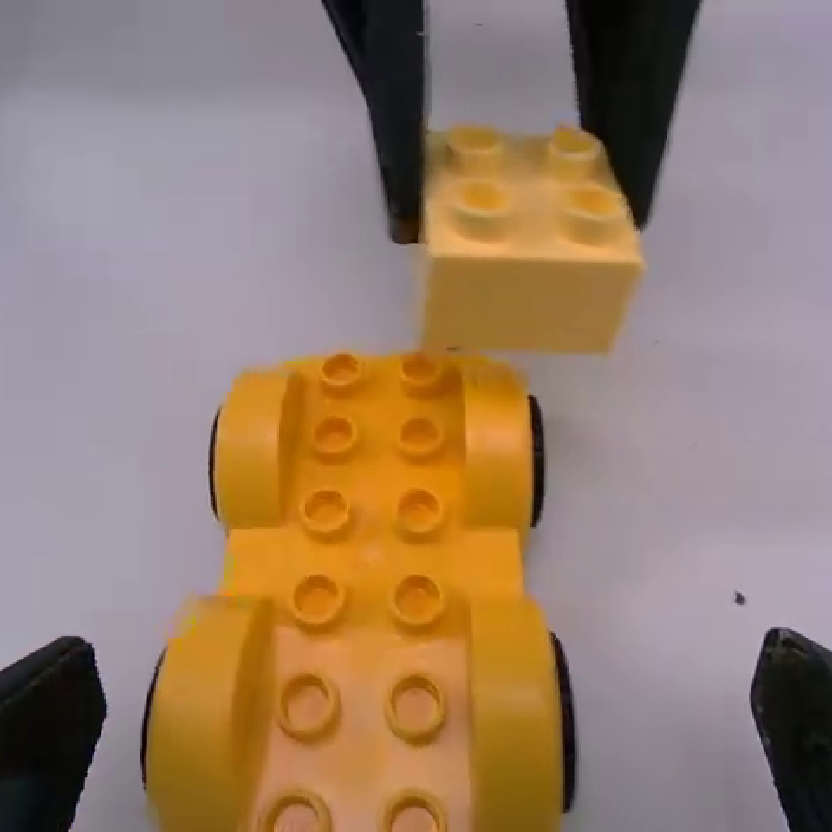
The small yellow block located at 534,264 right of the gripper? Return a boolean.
true
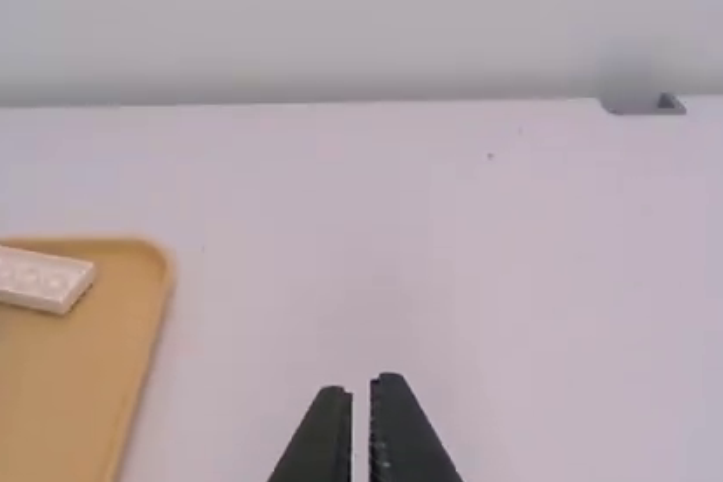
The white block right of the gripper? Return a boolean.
false
